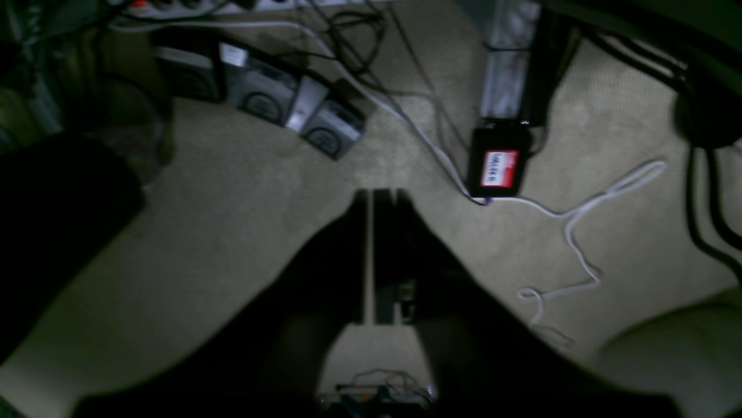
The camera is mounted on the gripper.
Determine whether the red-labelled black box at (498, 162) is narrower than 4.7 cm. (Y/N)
N
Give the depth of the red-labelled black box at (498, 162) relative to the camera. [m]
Looks like 0.566 m.
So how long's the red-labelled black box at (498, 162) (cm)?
14.4 cm.
